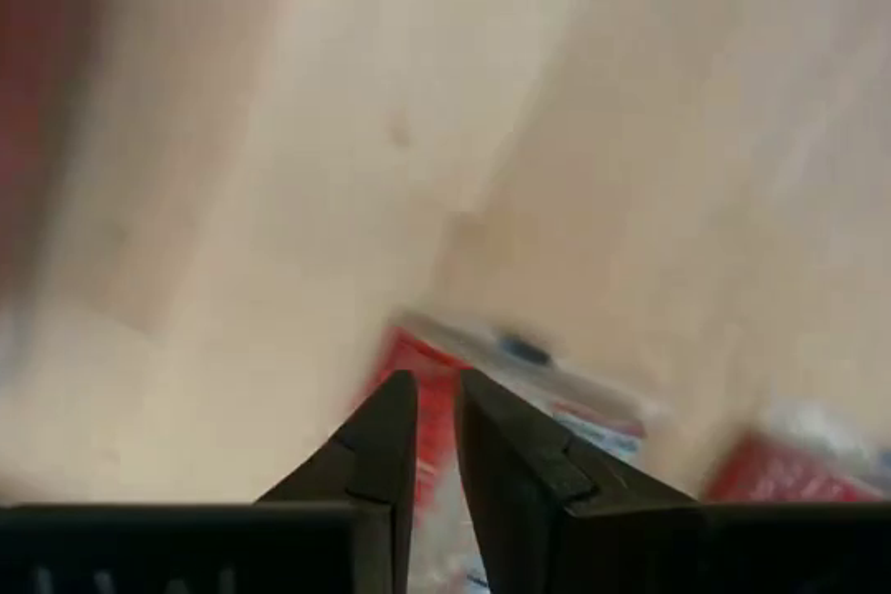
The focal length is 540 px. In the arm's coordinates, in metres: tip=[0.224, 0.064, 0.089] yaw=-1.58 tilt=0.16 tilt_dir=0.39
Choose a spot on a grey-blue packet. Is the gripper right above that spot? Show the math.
Grey-blue packet: pixel (578, 411)
Spot straight below the gripper: (429, 302)
Offset right in the image ≈ 0.058 m
Offset up in the image ≈ -0.043 m
Image right, in the arm's axes = (cos(yaw), sin(yaw)) = (cos(-1.58), sin(-1.58)) = (-0.009, -1.000)
Image up, in the arm's axes = (-sin(yaw), cos(yaw)) = (1.000, -0.009)
Move = offset right × image right + offset up × image up = 0.058 × (-0.009, -1.000) + (-0.043) × (1.000, -0.009) = (-0.044, -0.058) m
Target = tip + move = (0.224, 0.064) + (-0.044, -0.058) = (0.180, 0.006) m
Distance to move = √((-0.044)² + (-0.058)²) = 0.073 m
Lined up (within 0.02 m)? 0.073 ≥ 0.02, so no
